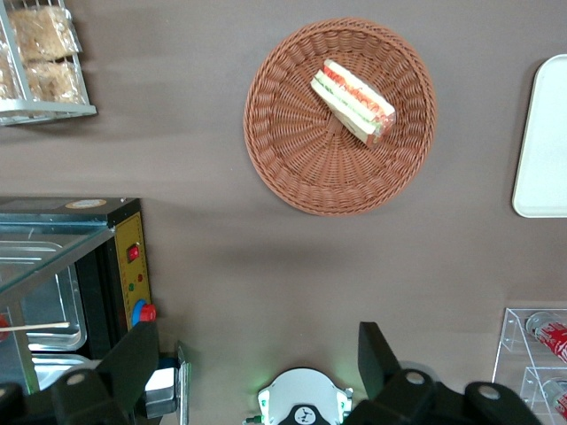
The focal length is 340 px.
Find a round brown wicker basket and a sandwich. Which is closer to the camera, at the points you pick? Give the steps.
Round brown wicker basket: pixel (292, 168), depth ≈ 58.8 cm
Sandwich: pixel (353, 102), depth ≈ 47.5 cm
Depths: 47.5 < 58.8
Closer: sandwich
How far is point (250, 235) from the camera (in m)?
0.641
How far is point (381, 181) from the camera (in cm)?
57.5
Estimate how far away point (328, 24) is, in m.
0.488
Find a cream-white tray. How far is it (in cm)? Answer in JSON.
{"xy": [545, 142], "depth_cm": 57.9}
